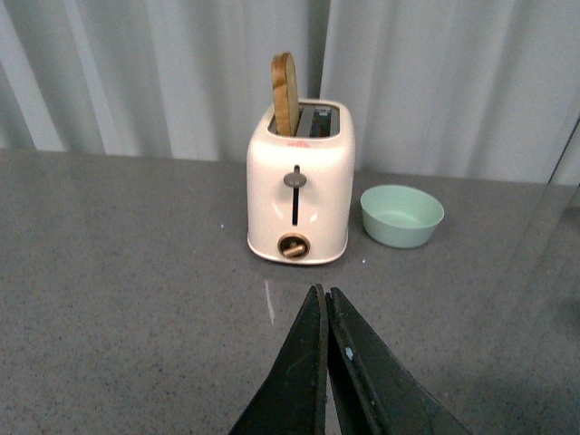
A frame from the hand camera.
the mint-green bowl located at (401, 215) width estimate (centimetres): 11
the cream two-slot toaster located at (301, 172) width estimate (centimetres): 12
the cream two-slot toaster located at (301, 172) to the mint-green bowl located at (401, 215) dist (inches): 10
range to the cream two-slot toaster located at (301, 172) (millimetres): 387
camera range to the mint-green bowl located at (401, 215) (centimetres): 58
